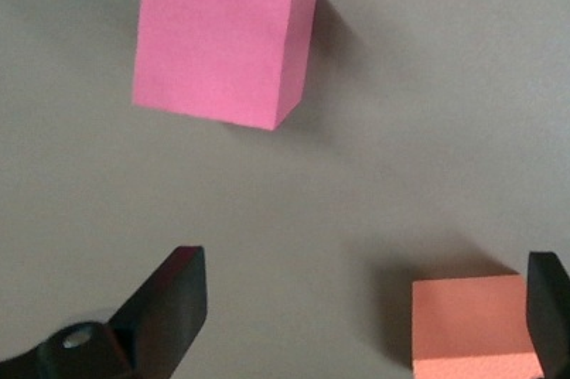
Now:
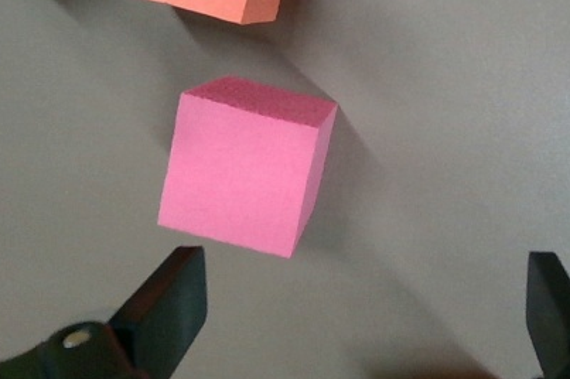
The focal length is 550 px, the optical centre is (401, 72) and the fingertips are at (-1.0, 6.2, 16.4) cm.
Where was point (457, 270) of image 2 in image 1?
[455, 155]
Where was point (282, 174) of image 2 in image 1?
[257, 40]
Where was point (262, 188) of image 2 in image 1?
[238, 56]
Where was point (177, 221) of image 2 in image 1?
[151, 99]
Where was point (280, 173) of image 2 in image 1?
[256, 38]
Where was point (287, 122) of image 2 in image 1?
out of view
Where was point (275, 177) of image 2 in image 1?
[250, 44]
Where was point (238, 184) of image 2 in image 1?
[212, 55]
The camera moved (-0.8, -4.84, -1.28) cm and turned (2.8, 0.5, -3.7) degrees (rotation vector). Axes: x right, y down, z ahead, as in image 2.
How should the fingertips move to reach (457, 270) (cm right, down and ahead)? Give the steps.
In image 1: (455, 155)
Lens distortion: small
Without the rotation = (455, 155) rotated by (-2.8, -0.5, 3.7) degrees = (444, 186)
Shift in y = 186 − 270 = -84 px
Pixels from centre = 186 − 72 = 114 px
Depth = (focal length × move down − pixels from centre × move ahead) ÷ shift = (550 × (-4.84) − 114 × (-1.28)) ÷ (-84) = (-2662 − (-145.92)) ÷ (-84) = -2516.08 ÷ (-84) = 30.0 cm
Right of the camera = (x − centre x) × depth ÷ focal length = (457 − 401) × 30.0 ÷ 550 = 3.1 cm
Down from the camera = (y − centre y) × depth ÷ focal length = (270 − 72) × 30.0 ÷ 550 = 10.8 cm
Offset = (right, down, depth) − fingertips = (3.1, 10.8, 30.0) − (-1.0, 6.2, 16.4) = (4.1, 4.6, 13.6) cm
Would closing now pinch that exact spot? no
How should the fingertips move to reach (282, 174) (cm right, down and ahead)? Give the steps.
In image 1: (257, 40)
Lens distortion: small
Without the rotation = (257, 40) rotated by (-2.8, -0.5, 3.7) degrees = (254, 57)
Shift in y = 57 − 174 = -117 px
Pixels from centre = 57 − 72 = -15 px
Depth = (focal length × move down − pixels from centre × move ahead) ÷ shift = (550 × (-4.84) − (-15) × (-1.28)) ÷ (-117) = (-2662 − 19.2) ÷ (-117) = -2681.2 ÷ (-117) = 22.9 cm
Right of the camera = (x − centre x) × depth ÷ focal length = (282 − 401) × 22.9 ÷ 550 = -5.0 cm
Down from the camera = (y − centre y) × depth ÷ focal length = (174 − 72) × 22.9 ÷ 550 = 4.2 cm
Offset = (right, down, depth) − fingertips = (-5.0, 4.2, 22.9) − (-1.0, 6.2, 16.4) = (-4.0, -2.0, 6.5) cm
Would closing now pinch that exact spot? no
